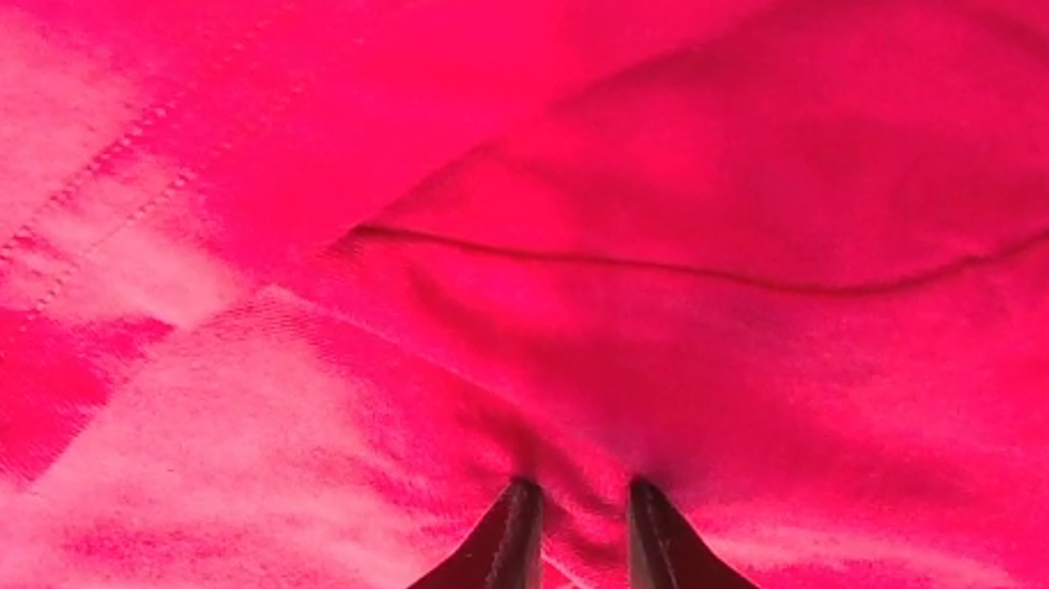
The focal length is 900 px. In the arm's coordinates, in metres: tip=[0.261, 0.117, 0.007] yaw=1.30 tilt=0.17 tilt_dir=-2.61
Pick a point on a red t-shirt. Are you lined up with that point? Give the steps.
Red t-shirt: at (652, 123)
Where the gripper would land: (582, 502)
Error right in the picture ≈ 0.010 m
Error up in the picture ≈ 0.069 m
Picture right, in the arm's axes = (cos(yaw), sin(yaw)) = (cos(1.30), sin(1.30)) = (0.267, 0.964)
Picture up, in the arm's axes = (-sin(yaw), cos(yaw)) = (-0.964, 0.267)
Move = error right × picture right + error up × picture up = 0.010 × (0.267, 0.964) + 0.069 × (-0.964, 0.267) = (-0.064, 0.028) m
Target = tip + move = (0.261, 0.117) + (-0.064, 0.028) = (0.197, 0.145) m
Length of the move = √((-0.064)² + 0.028²) = 0.070 m
Lined up (within 0.02 m)? 0.070 ≥ 0.02, so no
